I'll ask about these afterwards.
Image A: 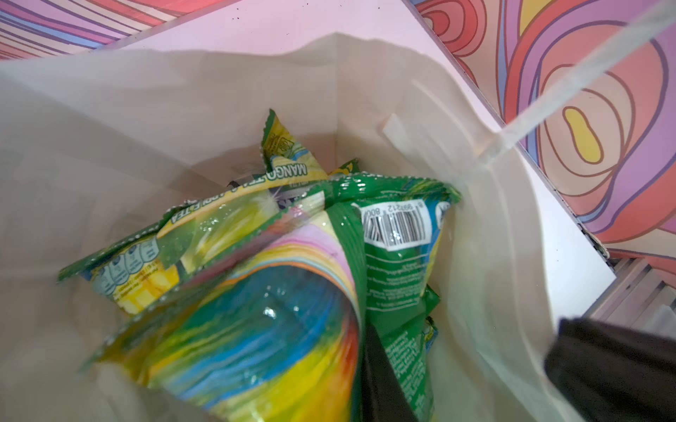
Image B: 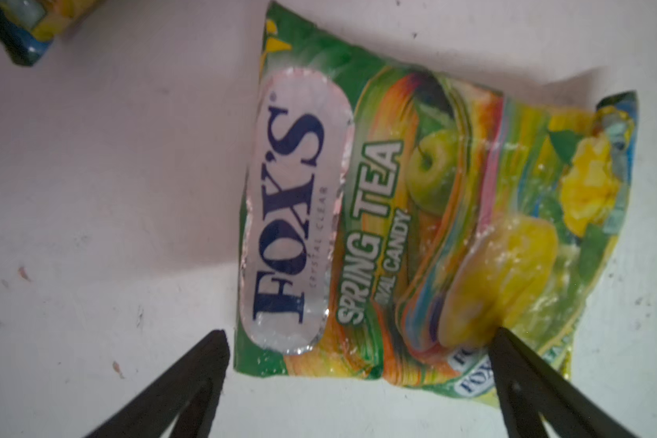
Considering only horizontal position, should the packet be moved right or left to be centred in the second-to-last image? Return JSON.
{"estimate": "right"}
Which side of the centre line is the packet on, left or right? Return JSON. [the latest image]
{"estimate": "right"}
